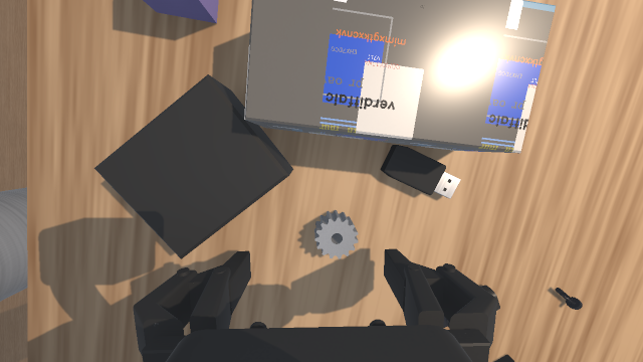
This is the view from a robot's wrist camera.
if the hand moves 3 cm straight ahead, does it still fall short of the bolt
=> No.
Sideways distance, fingertips to the gear?
=> Around 1.0 cm to the right.
How far must the arm move sideways so the gripper is aligned with the block at (195, 166)?
=> Looks like 5.0 cm to the left.
For a straight-on approach to the bolt, what lateral and vertical repositioning does the gripper need first?
=> Roughly 15.7 cm to the right and 3.3 cm down.
Where's the box at (398, 69) relative to you, gripper frame, all three ways?
=> The fingertips need to go 2.9 cm to the right, 8.8 cm up and 2.8 cm back.
Check whether the plug at (419, 171) lies right of the TCP.
=> Yes.
how far the point at (573, 273) from gripper fingers
=> It measures 16.4 cm.
